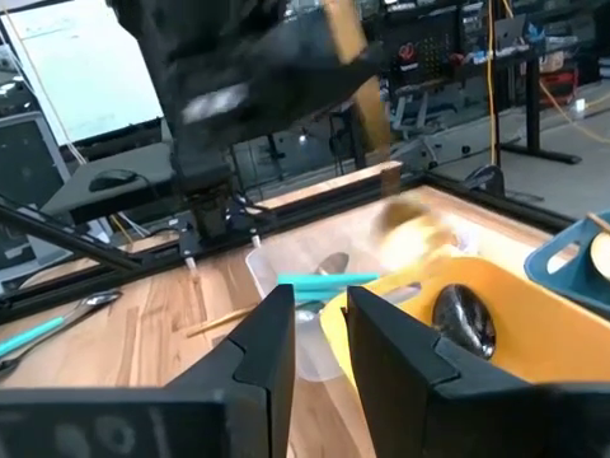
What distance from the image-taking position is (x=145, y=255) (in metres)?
0.659

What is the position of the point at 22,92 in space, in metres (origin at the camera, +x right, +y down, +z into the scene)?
(-2.128, -1.028, 2.976)

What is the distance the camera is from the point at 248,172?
3578mm

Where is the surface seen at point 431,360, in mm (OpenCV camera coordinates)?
(20, 21, 67)

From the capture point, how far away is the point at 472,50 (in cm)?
236.0

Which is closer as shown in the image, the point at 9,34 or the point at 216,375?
the point at 216,375

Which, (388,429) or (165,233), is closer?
(388,429)

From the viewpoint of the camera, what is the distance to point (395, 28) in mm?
2097

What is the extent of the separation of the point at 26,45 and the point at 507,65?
10.150 feet

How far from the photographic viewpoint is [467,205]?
2.014 ft

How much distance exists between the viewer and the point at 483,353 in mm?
301

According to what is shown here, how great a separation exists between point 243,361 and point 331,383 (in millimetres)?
311

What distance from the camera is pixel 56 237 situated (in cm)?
58.4

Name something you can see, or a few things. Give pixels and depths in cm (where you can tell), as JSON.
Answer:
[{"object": "dark spoon", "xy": [463, 318], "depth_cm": 31.7}, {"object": "gold handle", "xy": [352, 51]}]

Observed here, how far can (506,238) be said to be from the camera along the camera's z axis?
0.507 meters

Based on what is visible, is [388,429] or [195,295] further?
[195,295]

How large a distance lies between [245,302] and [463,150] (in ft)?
11.305

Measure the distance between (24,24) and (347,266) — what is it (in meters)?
3.143
